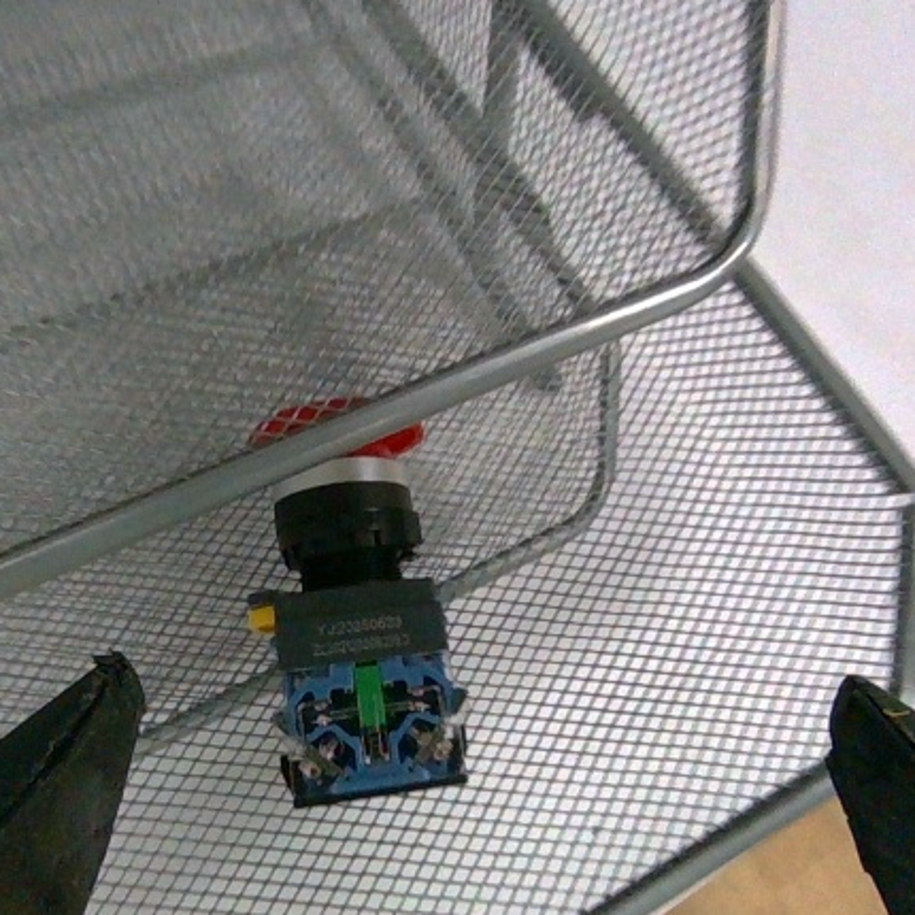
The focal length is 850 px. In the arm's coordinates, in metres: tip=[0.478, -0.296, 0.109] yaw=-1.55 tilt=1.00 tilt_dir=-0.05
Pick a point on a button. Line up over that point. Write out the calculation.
Button: at (356, 669)
Going straight down, the gripper lands at: (396, 760)
Offset right in the image: about -0.009 m
Offset up in the image: about 0.016 m
Image right, in the arm's axes = (cos(yaw), sin(yaw)) = (cos(-1.55), sin(-1.55)) = (0.021, -1.000)
Image up, in the arm's axes = (-sin(yaw), cos(yaw)) = (1.000, 0.021)
Move = offset right * image right + offset up * image up = -0.009 * (0.021, -1.000) + 0.016 * (1.000, 0.021) = (0.016, 0.009) m
Target = tip + move = (0.478, -0.296) + (0.016, 0.009) = (0.494, -0.287) m
Length of the move = sqrt(0.016^2 + 0.009^2) = 0.018 m
Lined up before moving (within 0.02 m)? 0.018 < 0.02, so yes
